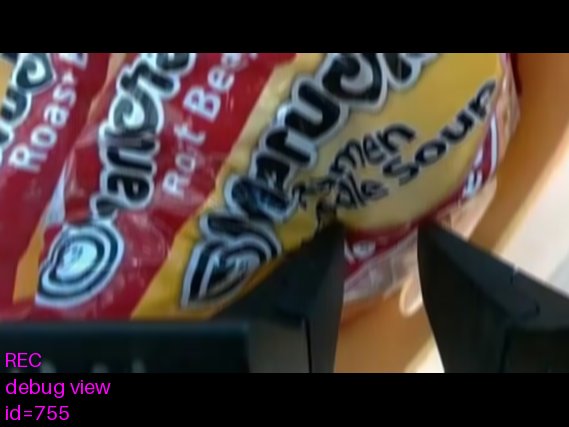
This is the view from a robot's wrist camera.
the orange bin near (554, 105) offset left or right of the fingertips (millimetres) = 44 to the right
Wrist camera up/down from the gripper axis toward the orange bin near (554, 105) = up
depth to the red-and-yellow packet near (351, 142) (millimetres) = 79
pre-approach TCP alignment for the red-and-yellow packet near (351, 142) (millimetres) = 8 to the left and 33 up
